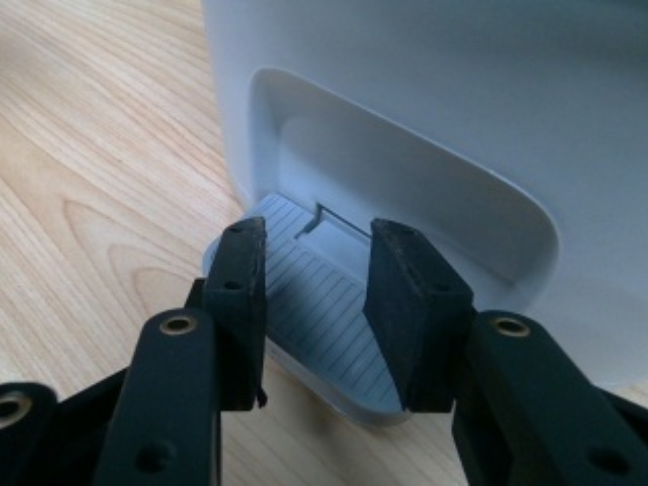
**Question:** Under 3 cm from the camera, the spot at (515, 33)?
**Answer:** Nope.

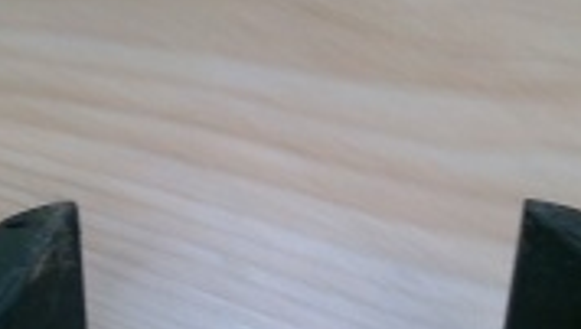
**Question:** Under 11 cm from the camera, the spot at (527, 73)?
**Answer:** Nope.

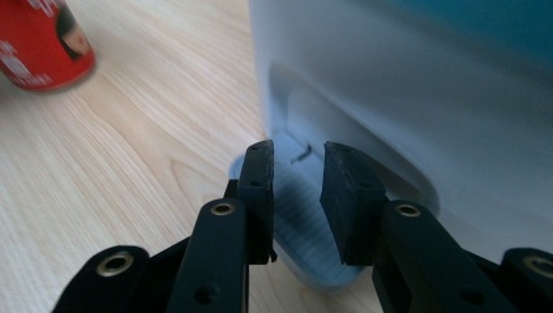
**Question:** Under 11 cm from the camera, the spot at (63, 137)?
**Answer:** Nope.

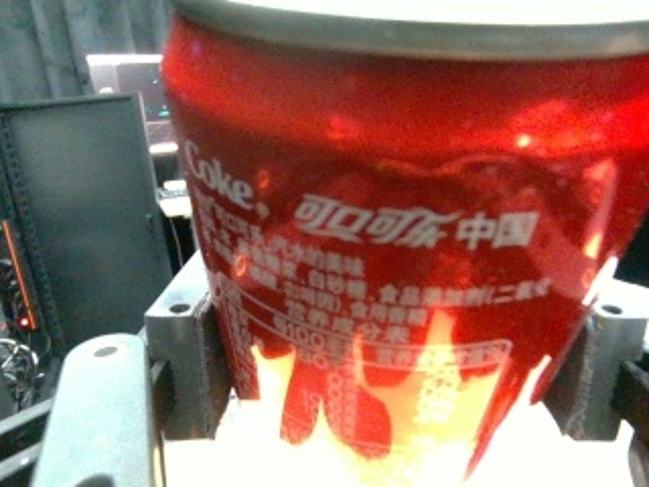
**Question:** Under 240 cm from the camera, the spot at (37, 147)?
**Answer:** Yep.

